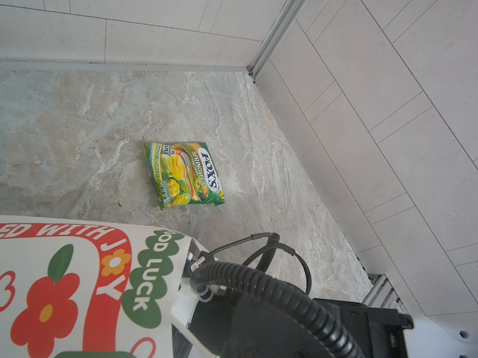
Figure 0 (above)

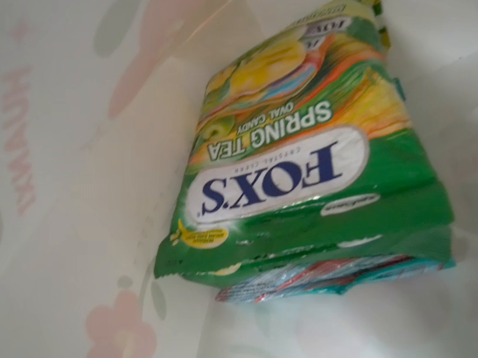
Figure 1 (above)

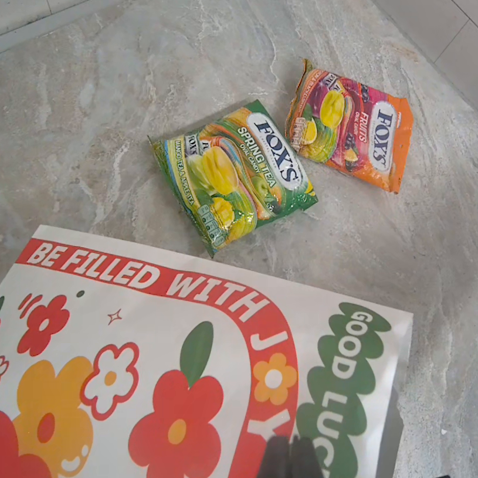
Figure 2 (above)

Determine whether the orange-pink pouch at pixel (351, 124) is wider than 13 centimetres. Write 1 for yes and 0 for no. 1
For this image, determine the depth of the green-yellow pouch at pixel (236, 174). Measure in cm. It's 41.4 centimetres away.
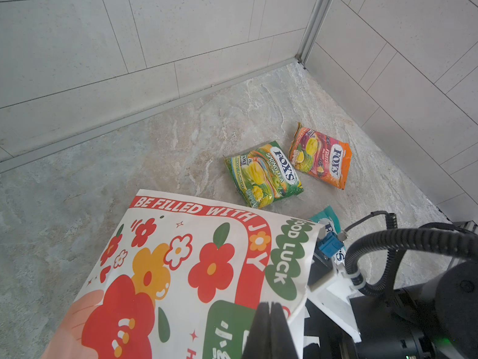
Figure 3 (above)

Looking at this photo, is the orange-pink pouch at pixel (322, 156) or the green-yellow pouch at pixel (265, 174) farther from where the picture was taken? Looks like the orange-pink pouch.
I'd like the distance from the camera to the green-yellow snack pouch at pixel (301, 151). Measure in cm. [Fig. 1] I'd say 15.3 centimetres.
